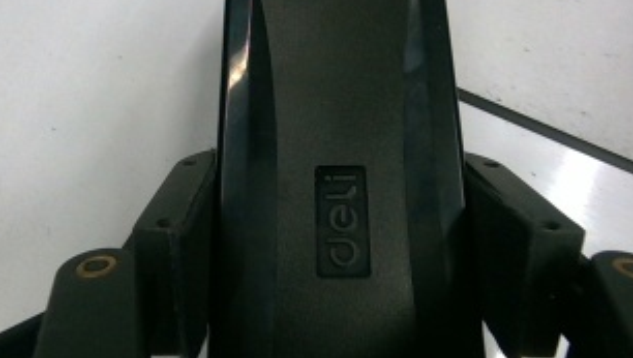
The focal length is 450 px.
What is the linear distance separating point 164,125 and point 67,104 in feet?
0.102

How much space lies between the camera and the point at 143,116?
0.419 feet

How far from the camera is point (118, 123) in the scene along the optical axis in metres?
0.127

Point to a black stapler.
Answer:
(338, 164)

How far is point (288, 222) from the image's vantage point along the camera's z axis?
0.253ft

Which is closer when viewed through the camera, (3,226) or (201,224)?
(201,224)

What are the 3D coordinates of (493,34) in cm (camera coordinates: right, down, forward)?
(5.2, -4.3, 13.2)

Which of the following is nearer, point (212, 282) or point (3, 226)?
point (212, 282)

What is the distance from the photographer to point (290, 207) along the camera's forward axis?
78 mm

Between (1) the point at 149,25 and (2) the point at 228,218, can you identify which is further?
(1) the point at 149,25

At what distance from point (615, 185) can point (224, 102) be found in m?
0.101

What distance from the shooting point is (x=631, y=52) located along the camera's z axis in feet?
0.426

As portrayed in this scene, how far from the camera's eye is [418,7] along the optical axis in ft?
0.282

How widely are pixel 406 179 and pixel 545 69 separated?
7.7cm

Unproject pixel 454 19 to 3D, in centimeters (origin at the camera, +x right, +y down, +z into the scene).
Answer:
(4.1, -4.8, 13.3)

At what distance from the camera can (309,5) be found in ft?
0.279

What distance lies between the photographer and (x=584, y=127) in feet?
0.411
